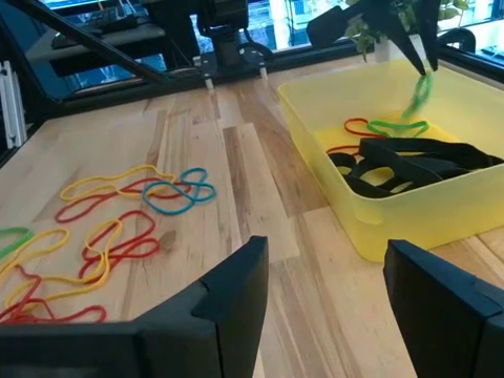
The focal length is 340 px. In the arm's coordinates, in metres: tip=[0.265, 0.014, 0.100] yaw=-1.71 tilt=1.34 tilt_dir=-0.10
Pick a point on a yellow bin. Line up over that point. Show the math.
Yellow bin: at (454, 209)
Where the gripper would land: below the picture
Gap right in the picture ~ 0.084 m
Gap up in the picture ~ 0.103 m
Picture right, in the arm's axes = (cos(yaw), sin(yaw)) = (cos(-1.71), sin(-1.71)) = (-0.139, -0.990)
Picture up, in the arm's axes = (-sin(yaw), cos(yaw)) = (0.990, -0.139)
Move = gap right * picture right + gap up * picture up = 0.084 * (-0.139, -0.990) + 0.103 * (0.990, -0.139) = (0.090, -0.097) m
New position = tip + move = (0.265, 0.014) + (0.090, -0.097) = (0.355, -0.083) m
Distance to move = sqrt(0.090**2 + (-0.097)**2) = 0.132 m
Lined up before the move (within 0.02 m)? 0.132 >= 0.02, so no
